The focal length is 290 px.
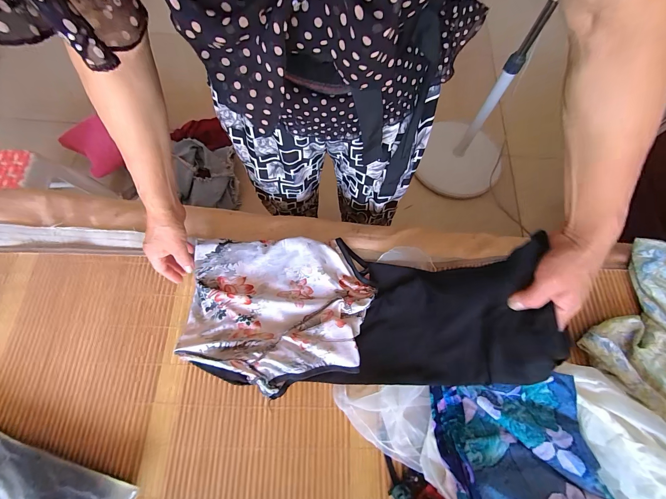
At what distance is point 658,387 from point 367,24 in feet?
2.088

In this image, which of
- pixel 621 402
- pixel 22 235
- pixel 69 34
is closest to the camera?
pixel 69 34

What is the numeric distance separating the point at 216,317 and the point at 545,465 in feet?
1.686

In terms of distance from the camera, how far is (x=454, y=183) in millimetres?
1180

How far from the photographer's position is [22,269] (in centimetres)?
51.8

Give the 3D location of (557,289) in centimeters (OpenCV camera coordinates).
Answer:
(22.7, 4.0, 29.0)

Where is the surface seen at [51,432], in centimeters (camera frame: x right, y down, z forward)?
(-41.5, 27.0, 42.4)

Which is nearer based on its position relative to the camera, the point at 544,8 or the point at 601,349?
the point at 601,349

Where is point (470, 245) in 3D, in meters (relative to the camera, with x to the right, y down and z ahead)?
(0.270, -0.009, 0.566)

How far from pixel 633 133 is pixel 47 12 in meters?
0.435

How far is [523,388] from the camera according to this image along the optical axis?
1.397 feet

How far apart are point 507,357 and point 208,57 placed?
0.428 m

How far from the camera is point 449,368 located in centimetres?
41.2

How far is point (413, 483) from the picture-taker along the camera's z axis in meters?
0.414

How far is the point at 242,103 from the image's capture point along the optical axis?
0.239 metres

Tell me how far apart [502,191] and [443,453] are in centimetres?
111.9

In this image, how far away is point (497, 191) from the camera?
48.63 inches

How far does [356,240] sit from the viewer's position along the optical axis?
54.4 cm

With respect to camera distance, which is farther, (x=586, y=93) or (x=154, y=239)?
(x=154, y=239)

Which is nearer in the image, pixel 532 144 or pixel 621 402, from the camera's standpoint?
pixel 621 402

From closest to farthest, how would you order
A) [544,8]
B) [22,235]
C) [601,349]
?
1. [601,349]
2. [22,235]
3. [544,8]

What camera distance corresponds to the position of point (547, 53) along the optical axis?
3.506ft

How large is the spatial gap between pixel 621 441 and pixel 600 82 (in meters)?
0.451
